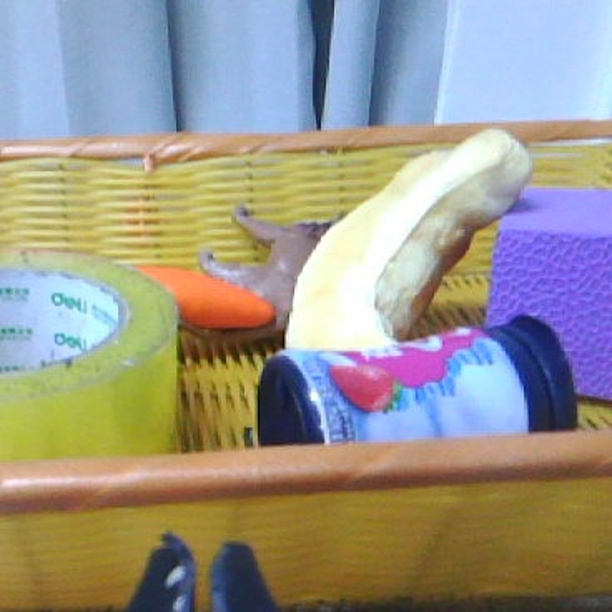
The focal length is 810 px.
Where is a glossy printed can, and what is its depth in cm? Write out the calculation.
Position in the image: (464, 381)
Edges: (258, 398), (569, 370)
Size in pixels = sqrt((569 - 258)^2 + (398 - 370)^2) = 312 px
True size ≈ 8.6 cm
Depth = focal length * true size / size in pixels = 810 * 8.6 / 312 = 22.3 cm
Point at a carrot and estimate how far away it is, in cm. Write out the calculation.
Position in the image: (213, 303)
Edges: (195, 324), (212, 277)
Size in pixels = sqrt((212 - 195)^2 + (324 - 277)^2) = 50 px
True size ≈ 2.0 cm
Depth = focal length * true size / size in pixels = 810 * 2.0 / 50 = 32.4 cm
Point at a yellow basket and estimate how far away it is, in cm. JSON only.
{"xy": [602, 508], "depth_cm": 16.2}
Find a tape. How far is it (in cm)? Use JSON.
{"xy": [25, 353], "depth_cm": 29.1}
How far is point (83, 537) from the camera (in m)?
0.16
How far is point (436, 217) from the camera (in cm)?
30.1
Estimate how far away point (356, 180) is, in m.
0.40
